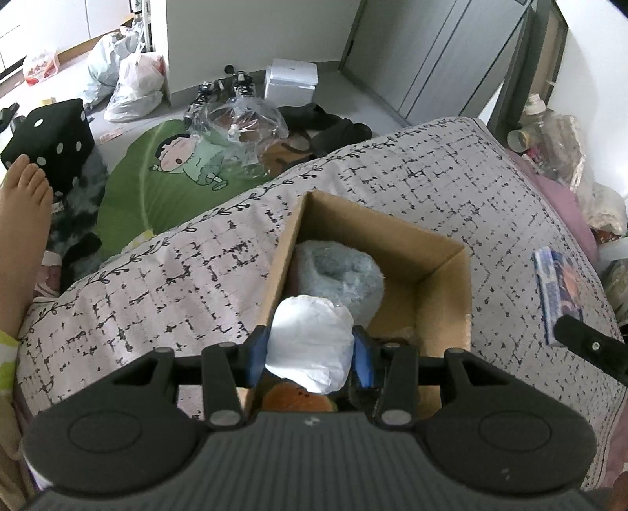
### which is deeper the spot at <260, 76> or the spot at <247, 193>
spot at <260, 76>

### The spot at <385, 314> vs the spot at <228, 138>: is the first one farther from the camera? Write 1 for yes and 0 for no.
0

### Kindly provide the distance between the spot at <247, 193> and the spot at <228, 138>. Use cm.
67.0

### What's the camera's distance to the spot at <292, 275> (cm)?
21.3

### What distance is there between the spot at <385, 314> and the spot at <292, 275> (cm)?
11.9

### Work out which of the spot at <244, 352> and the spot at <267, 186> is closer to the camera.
spot at <244, 352>

